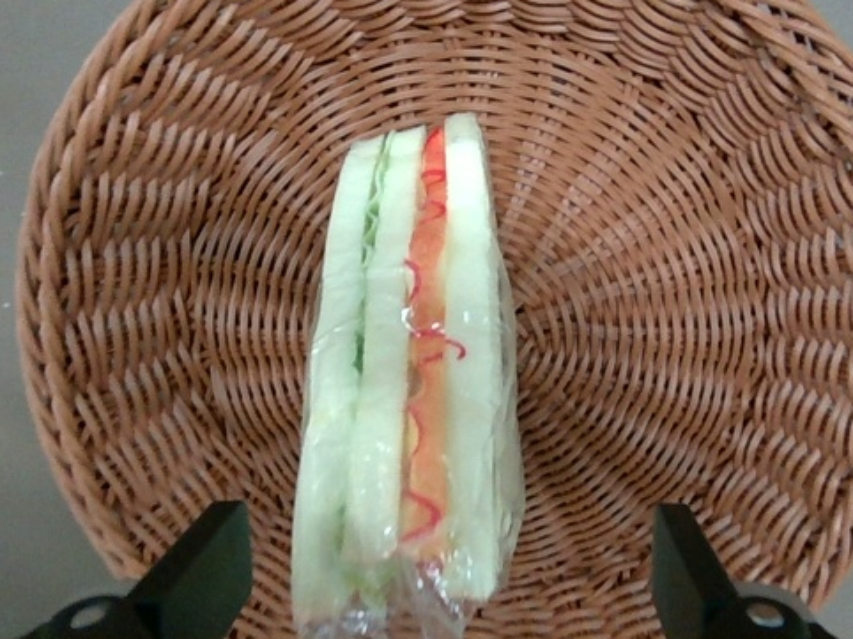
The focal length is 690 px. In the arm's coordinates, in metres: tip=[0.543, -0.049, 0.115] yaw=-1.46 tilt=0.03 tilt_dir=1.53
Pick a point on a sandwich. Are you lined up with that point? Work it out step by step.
Sandwich: at (411, 392)
Going straight down, the gripper lands at: (456, 514)
Error right in the image: about -0.012 m
Error up in the image: about 0.027 m
Image right, in the arm's axes = (cos(yaw), sin(yaw)) = (cos(-1.46), sin(-1.46)) = (0.111, -0.994)
Image up, in the arm's axes = (-sin(yaw), cos(yaw)) = (0.994, 0.111)
Move = error right * image right + error up * image up = -0.012 * (0.111, -0.994) + 0.027 * (0.994, 0.111) = (0.026, 0.015) m
Target = tip + move = (0.543, -0.049) + (0.026, 0.015) = (0.569, -0.034) m
Length of the move = sqrt(0.026^2 + 0.015^2) = 0.030 m
Lined up (within 0.02 m)? 0.030 >= 0.02, so no
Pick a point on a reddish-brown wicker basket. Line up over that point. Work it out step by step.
Reddish-brown wicker basket: at (715, 213)
Going straight down, the gripper lands at: (456, 514)
Error right in the image: about 0.087 m
Error up in the image: about 0.066 m
Image right, in the arm's axes = (cos(yaw), sin(yaw)) = (cos(-1.46), sin(-1.46)) = (0.111, -0.994)
Image up, in the arm's axes = (-sin(yaw), cos(yaw)) = (0.994, 0.111)
Move = error right * image right + error up * image up = 0.087 * (0.111, -0.994) + 0.066 * (0.994, 0.111) = (0.075, -0.079) m
Target = tip + move = (0.543, -0.049) + (0.075, -0.079) = (0.618, -0.128) m
Length of the move = sqrt(0.075^2 + (-0.079)^2) = 0.109 m
Lined up already (within 0.02 m)? 0.109 >= 0.02, so no
